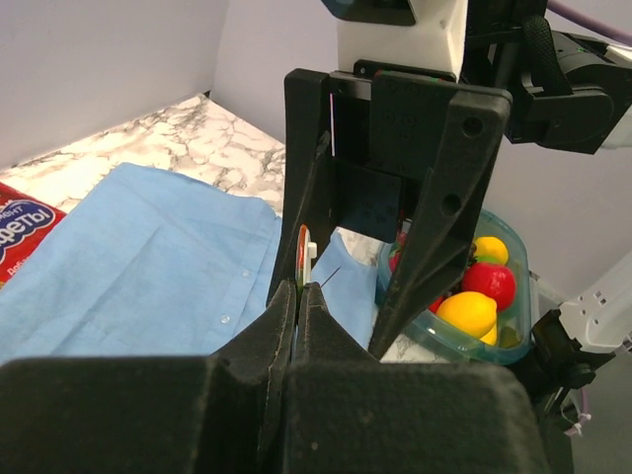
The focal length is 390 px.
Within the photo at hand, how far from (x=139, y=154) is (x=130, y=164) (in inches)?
2.39

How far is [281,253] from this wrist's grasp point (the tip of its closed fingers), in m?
0.051

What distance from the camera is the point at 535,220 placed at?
0.757m

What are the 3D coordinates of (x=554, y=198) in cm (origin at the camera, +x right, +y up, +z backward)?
(44.4, 8.1, -72.1)

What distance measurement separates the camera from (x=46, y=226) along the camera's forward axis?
0.435 meters

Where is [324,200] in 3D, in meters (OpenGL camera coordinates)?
(0.003, 0.022, -0.212)

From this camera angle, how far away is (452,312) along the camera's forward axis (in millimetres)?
527

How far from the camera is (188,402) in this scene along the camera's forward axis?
3.2 centimetres

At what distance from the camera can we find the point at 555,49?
219 millimetres

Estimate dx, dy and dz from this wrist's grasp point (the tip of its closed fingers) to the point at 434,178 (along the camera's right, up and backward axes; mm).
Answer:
(55, 46, -14)

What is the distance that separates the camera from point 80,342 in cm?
37.5

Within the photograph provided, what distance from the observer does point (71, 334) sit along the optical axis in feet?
1.224

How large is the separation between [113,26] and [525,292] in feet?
2.471

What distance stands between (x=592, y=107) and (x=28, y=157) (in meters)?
0.658

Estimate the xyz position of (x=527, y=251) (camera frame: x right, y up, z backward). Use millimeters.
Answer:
(434, -20, -796)

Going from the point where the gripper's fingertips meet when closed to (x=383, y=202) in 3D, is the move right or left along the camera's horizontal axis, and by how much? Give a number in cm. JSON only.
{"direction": "right", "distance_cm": 4.2}

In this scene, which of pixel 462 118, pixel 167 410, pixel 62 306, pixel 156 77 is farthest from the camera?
pixel 156 77

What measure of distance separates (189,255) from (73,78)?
30.9 cm

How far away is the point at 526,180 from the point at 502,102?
0.661m

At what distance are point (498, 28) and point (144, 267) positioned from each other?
0.431 meters

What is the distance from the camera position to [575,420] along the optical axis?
580 millimetres

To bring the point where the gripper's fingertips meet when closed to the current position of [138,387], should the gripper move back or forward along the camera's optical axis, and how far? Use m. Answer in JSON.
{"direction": "back", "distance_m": 0.117}

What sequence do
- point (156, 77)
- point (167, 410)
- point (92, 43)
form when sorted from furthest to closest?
point (156, 77) > point (92, 43) > point (167, 410)

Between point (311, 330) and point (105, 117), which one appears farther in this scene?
point (105, 117)

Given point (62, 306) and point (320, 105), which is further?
point (62, 306)

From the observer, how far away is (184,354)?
41.9cm

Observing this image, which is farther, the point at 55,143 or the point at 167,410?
the point at 55,143
